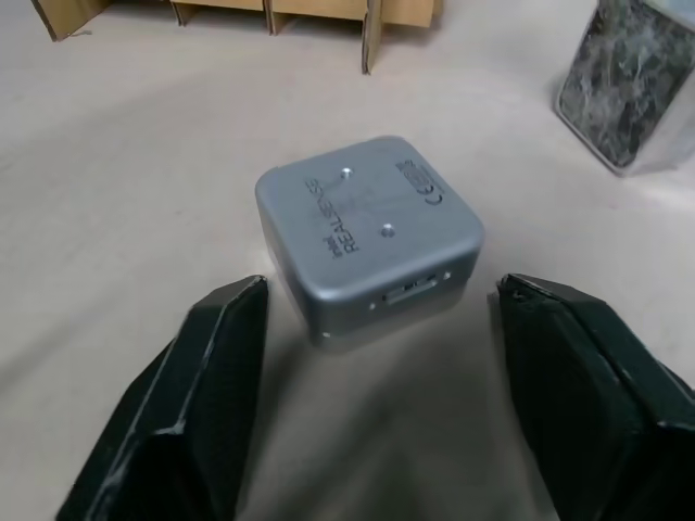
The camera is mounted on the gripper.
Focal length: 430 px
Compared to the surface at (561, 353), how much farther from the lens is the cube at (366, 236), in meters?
0.022 m.
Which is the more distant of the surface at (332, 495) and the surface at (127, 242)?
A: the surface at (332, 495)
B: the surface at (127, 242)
B
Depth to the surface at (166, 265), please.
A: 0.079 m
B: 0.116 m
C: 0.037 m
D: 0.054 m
B
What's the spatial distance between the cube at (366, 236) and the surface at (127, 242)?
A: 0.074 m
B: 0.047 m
A
